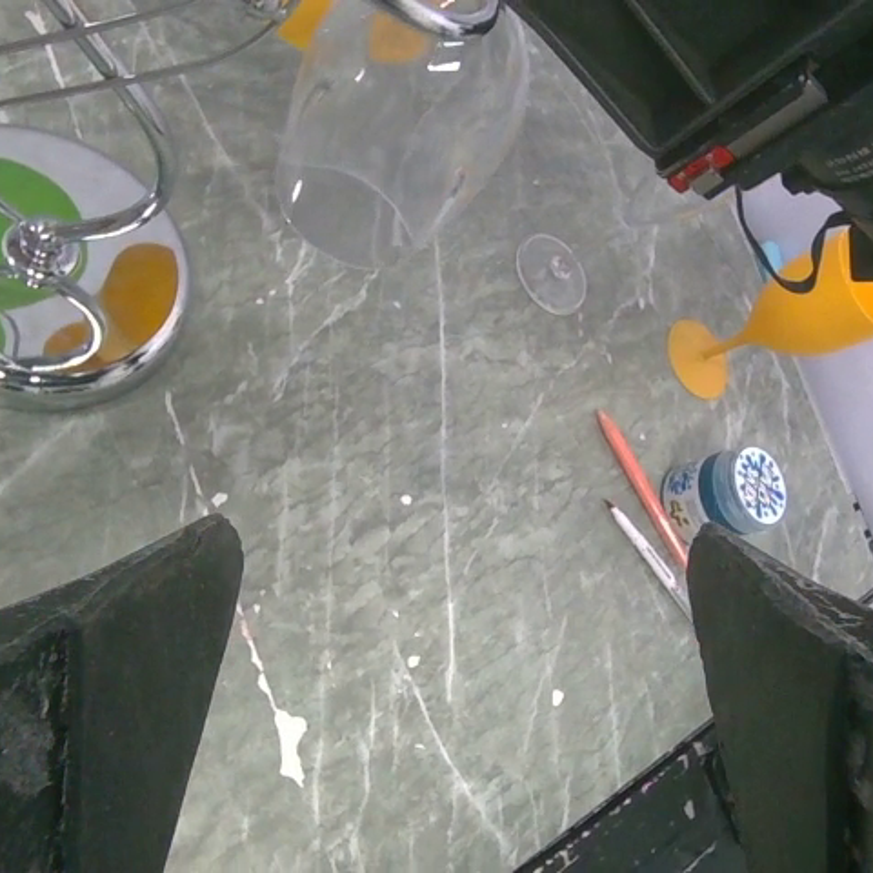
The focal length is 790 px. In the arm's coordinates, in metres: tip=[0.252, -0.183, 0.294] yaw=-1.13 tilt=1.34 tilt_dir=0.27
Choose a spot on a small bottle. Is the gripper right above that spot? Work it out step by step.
Small bottle: pixel (724, 490)
Going straight down, the gripper lands at: (131, 669)
Error right in the picture ≈ 0.359 m
Error up in the picture ≈ 0.146 m
Picture right, in the arm's axes = (cos(yaw), sin(yaw)) = (cos(-1.13), sin(-1.13)) = (0.427, -0.904)
Picture up, in the arm's axes = (-sin(yaw), cos(yaw)) = (0.904, 0.427)
Move = error right × picture right + error up × picture up = 0.359 × (0.427, -0.904) + 0.146 × (0.904, 0.427) = (0.285, -0.262) m
Goal = tip + move = (0.252, -0.183) + (0.285, -0.262) = (0.537, -0.445) m
Length of the move = √(0.285² + (-0.262)²) = 0.387 m
Lined up (within 0.02 m)? 0.387 ≥ 0.02, so no
